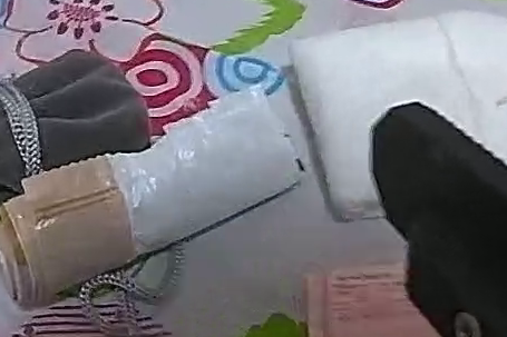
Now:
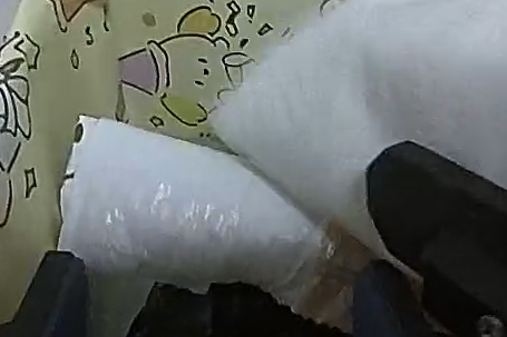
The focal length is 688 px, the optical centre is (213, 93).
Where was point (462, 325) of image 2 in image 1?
on the gripper
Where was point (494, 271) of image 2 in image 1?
on the gripper
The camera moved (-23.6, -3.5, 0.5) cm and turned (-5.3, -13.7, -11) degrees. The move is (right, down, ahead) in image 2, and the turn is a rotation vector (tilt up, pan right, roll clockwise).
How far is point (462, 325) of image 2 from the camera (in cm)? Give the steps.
In image 1: it moves with the camera, so can't triangulate
Depth ≈ 7.5 cm
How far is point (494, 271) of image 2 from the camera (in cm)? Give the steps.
In image 1: it moves with the camera, so can't triangulate
Depth ≈ 7.5 cm
